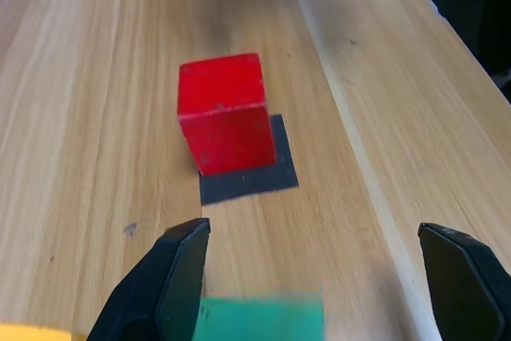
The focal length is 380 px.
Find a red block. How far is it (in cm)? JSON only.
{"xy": [221, 109], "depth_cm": 16.9}
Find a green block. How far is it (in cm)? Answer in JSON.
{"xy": [273, 327], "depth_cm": 15.4}
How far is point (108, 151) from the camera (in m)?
0.220
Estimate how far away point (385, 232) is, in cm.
17.2
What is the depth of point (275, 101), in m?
0.229
